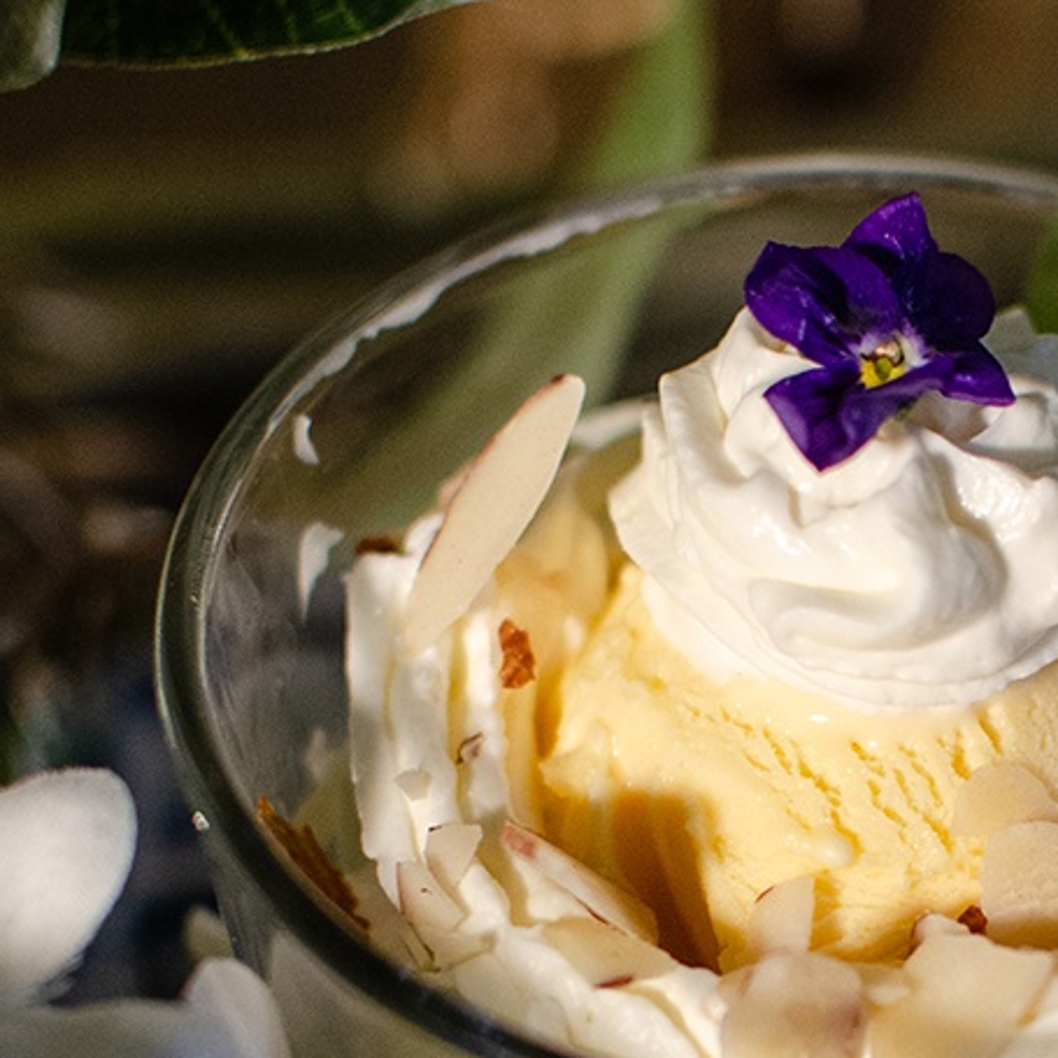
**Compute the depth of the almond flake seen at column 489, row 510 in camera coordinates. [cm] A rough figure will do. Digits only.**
23

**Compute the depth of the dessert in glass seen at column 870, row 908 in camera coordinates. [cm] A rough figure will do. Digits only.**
23

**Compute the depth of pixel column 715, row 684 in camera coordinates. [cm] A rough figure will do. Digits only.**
23

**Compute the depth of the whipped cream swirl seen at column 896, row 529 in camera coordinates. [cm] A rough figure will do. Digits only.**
22

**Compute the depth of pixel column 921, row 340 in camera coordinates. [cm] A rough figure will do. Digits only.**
23

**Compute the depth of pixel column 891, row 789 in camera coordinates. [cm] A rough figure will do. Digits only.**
23

